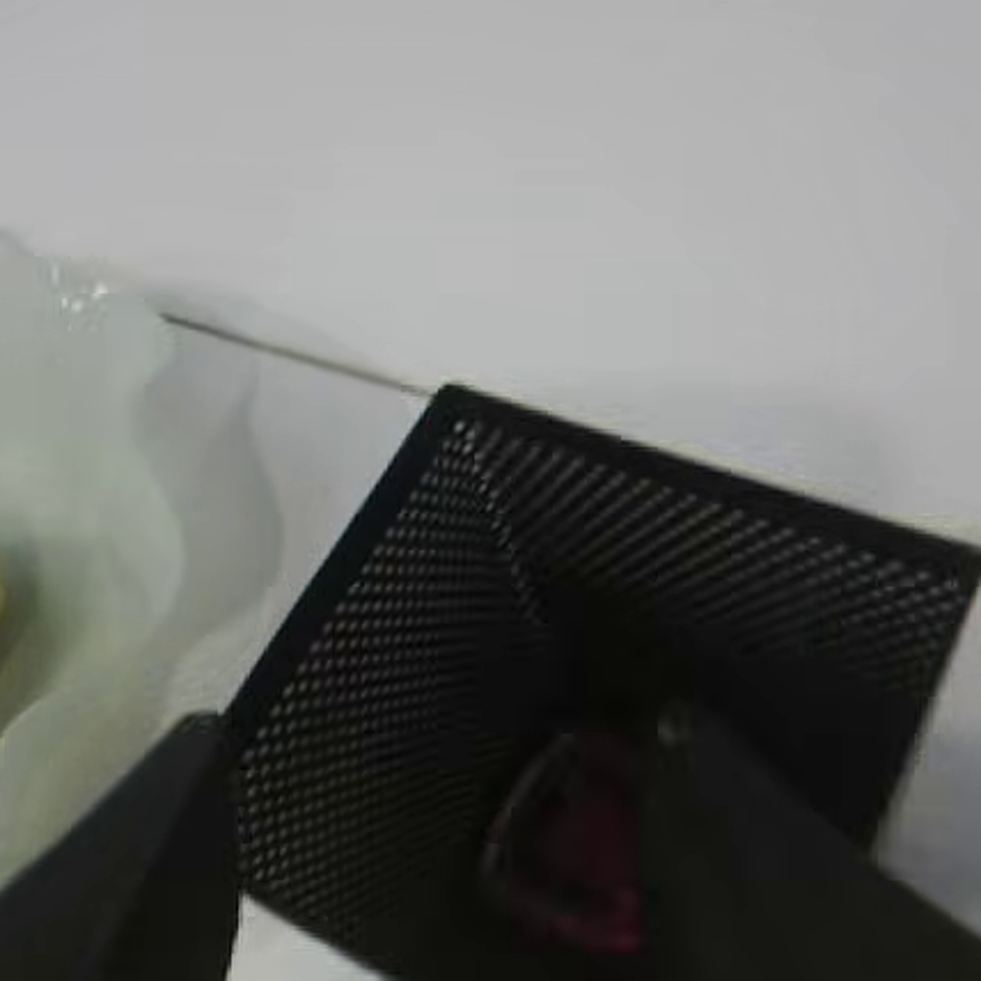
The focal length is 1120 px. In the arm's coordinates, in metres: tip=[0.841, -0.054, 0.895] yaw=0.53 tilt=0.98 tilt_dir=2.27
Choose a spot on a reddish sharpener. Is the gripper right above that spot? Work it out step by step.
Reddish sharpener: at (576, 846)
Going straight down, the gripper lands at: (557, 912)
Offset right in the image ≈ 0.004 m
Offset up in the image ≈ 0.011 m
Image right, in the arm's axes = (cos(yaw), sin(yaw)) = (cos(0.53), sin(0.53)) = (0.863, 0.506)
Image up, in the arm's axes = (-sin(yaw), cos(yaw)) = (-0.506, 0.863)
Move = offset right × image right + offset up × image up = 0.004 × (0.863, 0.506) + 0.011 × (-0.506, 0.863) = (-0.002, 0.012) m
Goal = tip + move = (0.841, -0.054) + (-0.002, 0.012) = (0.839, -0.042) m
Distance to move = √((-0.002)² + 0.012²) = 0.012 m
Lined up (within 0.02 m)? 0.012 < 0.02, so yes
